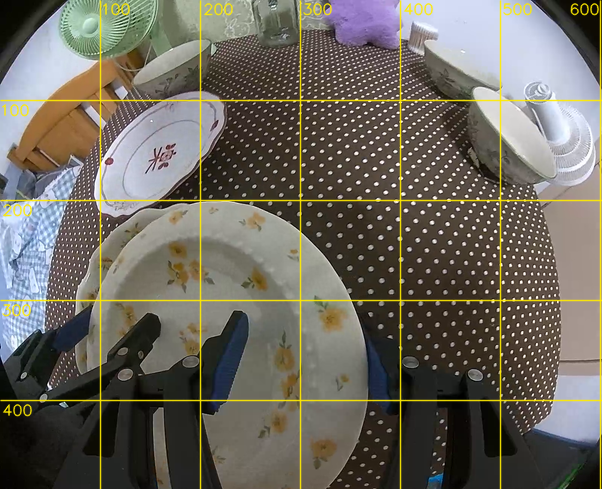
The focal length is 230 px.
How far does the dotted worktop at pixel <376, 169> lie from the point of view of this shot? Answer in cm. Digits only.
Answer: 19.3
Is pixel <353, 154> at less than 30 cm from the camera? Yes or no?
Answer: Yes.
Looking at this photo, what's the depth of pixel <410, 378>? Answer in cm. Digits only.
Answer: 6.5
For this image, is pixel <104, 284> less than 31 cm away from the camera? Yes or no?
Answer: Yes.
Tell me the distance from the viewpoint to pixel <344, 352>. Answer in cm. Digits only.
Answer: 9.2
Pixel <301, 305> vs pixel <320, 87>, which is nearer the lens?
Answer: pixel <301, 305>
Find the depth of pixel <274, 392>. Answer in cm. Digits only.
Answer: 11.1
